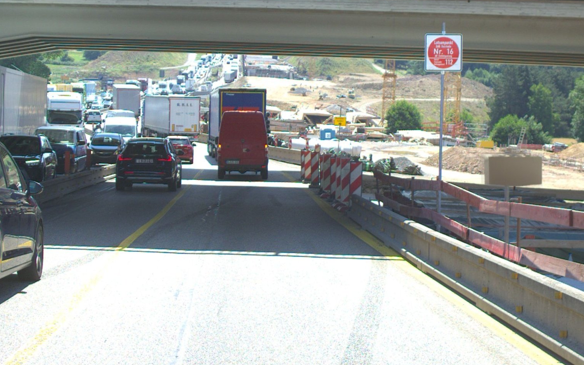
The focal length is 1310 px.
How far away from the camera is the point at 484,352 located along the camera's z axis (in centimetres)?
1020

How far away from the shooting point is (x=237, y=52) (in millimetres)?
64472

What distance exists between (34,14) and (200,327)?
155ft

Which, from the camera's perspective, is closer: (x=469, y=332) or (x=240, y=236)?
(x=469, y=332)

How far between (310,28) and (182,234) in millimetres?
32557

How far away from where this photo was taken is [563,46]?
2052 inches

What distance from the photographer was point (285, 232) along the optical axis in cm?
2347

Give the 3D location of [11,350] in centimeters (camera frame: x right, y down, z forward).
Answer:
(-210, 125, 984)

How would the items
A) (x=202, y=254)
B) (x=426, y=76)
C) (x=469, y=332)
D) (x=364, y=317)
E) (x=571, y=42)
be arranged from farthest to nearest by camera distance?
(x=571, y=42)
(x=426, y=76)
(x=202, y=254)
(x=364, y=317)
(x=469, y=332)

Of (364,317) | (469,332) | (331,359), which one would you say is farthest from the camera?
(364,317)

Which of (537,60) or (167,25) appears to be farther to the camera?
(537,60)

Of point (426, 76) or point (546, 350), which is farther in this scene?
point (426, 76)

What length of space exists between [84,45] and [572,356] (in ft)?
184

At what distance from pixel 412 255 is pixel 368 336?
817cm

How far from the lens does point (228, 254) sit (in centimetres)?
1857

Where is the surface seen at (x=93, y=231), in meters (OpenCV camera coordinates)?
(-3.45, 0.84, 22.84)

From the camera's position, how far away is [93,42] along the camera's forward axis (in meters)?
59.9

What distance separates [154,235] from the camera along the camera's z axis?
22265 mm

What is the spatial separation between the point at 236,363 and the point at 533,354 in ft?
7.79

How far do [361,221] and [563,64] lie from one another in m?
36.8

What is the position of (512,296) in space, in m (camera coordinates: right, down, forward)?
(2.04, 1.05, 12.26)

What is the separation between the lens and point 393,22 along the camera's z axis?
53.4 m

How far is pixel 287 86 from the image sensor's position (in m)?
70.4
